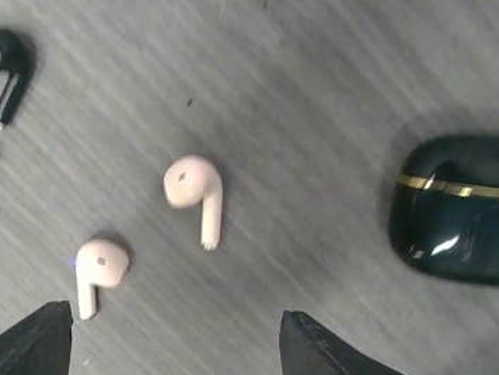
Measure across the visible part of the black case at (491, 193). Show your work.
True span ≈ 4.2 cm
Endpoints: (481, 282), (498, 137)
Span in pixels = √((498 - 481)² + (282 - 137)²) = 146 px
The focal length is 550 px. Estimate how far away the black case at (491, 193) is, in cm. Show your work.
Depth = focal length × true span / span in pixels = 550 × 4.2 / 146 = 15.8 cm
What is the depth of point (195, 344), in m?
0.20
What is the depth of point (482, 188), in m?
0.15
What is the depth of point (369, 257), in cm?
18.5
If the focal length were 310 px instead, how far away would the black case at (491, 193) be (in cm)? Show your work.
Depth = focal length × true span / span in pixels = 310 × 4.2 / 146 = 8.9 cm
